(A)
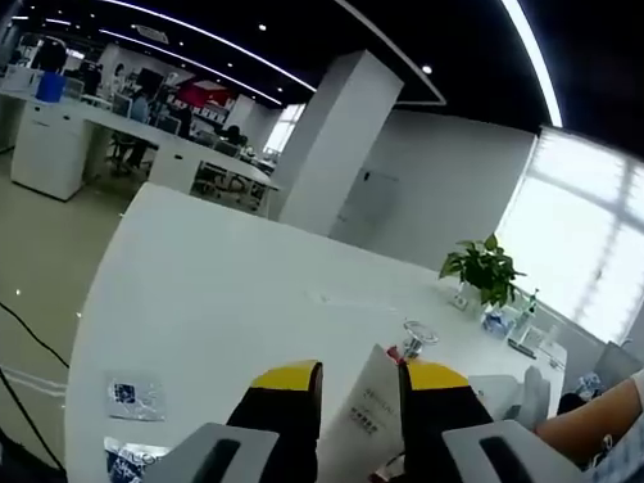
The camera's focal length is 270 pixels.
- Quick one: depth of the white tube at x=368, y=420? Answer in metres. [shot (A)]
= 0.14
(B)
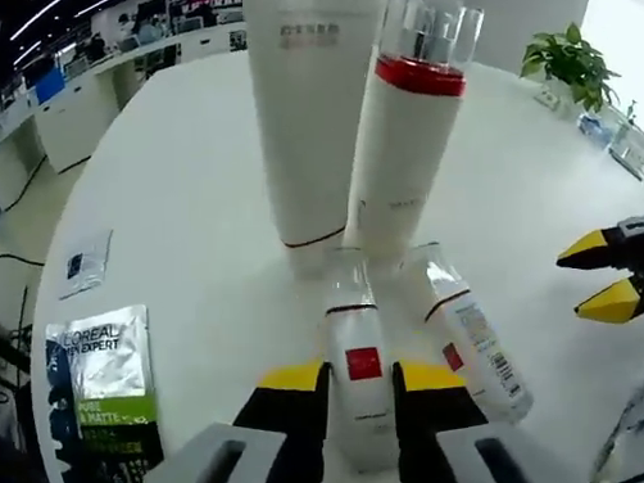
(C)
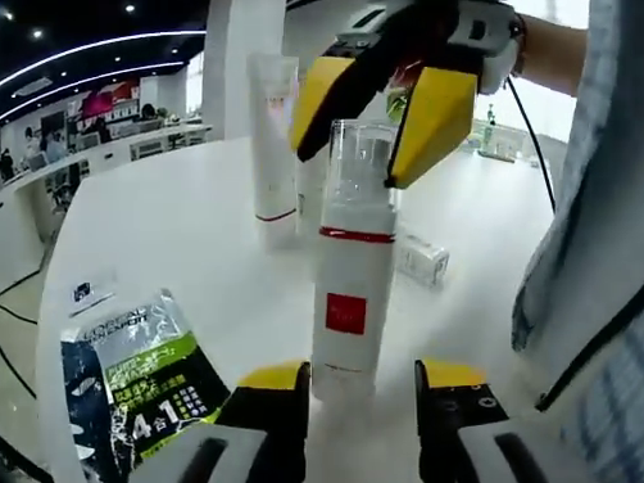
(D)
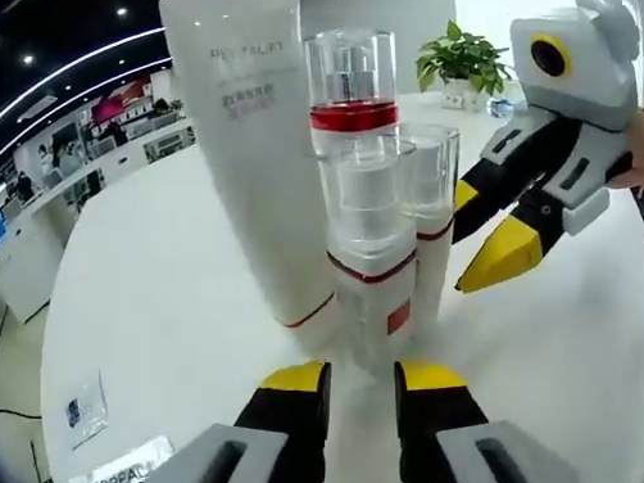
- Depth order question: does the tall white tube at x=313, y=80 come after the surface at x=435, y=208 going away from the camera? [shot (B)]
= Nope
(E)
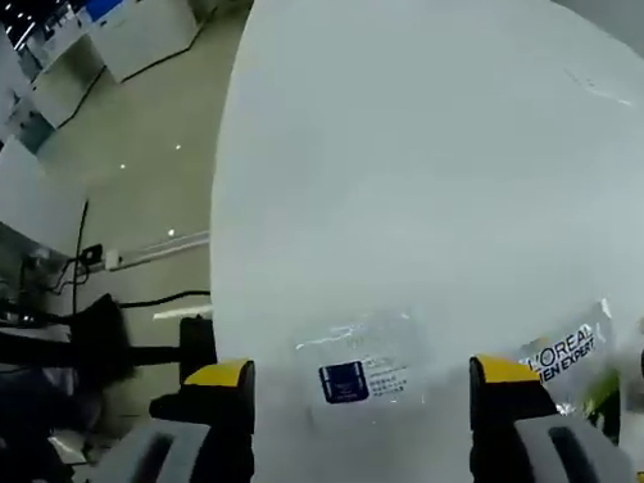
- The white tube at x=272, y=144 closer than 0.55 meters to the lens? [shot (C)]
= Yep
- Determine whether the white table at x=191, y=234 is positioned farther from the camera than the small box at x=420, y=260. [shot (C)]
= Yep
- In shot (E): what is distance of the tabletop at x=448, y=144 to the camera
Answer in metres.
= 0.17
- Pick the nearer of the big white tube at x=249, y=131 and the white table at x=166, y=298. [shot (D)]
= big white tube
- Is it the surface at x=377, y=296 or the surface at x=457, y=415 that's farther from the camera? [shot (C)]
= surface at x=377, y=296
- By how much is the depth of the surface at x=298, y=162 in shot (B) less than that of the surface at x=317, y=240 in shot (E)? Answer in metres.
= 0.04
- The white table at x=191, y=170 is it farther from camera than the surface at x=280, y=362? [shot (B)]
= Yep
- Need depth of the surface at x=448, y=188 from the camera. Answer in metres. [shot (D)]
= 0.10
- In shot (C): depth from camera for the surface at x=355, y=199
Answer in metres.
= 0.09
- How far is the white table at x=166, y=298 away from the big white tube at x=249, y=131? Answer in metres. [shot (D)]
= 0.20
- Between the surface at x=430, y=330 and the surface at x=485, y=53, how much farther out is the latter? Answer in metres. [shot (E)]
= 0.08
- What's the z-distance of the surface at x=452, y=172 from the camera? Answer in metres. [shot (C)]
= 0.59
